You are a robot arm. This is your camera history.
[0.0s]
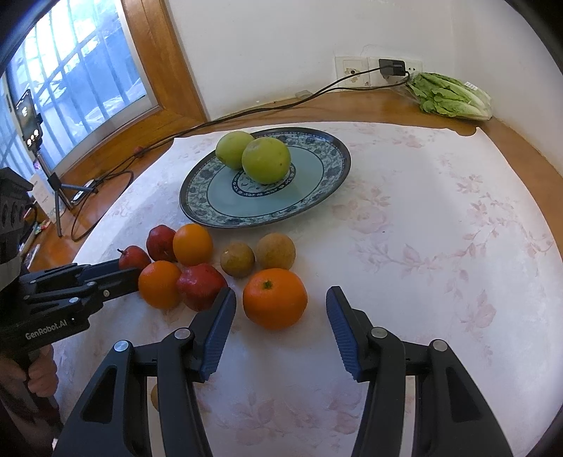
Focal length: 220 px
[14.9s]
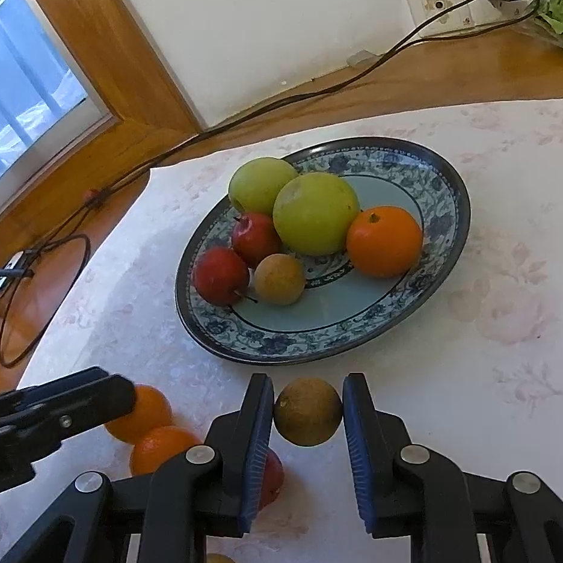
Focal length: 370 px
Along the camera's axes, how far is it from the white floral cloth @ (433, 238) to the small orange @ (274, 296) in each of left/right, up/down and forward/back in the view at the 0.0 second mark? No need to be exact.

Left 118 mm; down 28 mm; back 28 mm.

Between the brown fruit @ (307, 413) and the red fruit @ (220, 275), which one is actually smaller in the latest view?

The brown fruit.

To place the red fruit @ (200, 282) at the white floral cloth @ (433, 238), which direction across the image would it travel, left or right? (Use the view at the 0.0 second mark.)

Right.

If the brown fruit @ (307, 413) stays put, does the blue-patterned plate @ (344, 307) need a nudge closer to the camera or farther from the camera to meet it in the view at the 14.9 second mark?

Closer.

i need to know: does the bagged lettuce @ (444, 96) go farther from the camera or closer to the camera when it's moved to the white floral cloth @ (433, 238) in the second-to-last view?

Closer.

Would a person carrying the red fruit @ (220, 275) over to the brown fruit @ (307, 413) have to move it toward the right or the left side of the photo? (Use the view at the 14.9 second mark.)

Right.

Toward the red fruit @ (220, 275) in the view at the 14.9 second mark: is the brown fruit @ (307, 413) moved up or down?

Up.

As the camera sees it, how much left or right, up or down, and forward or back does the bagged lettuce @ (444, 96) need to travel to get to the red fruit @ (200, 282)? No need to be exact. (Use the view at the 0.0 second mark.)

Left 371 mm; down 307 mm; back 147 mm.

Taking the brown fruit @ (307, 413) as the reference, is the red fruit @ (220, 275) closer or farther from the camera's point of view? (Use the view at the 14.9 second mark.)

Farther.

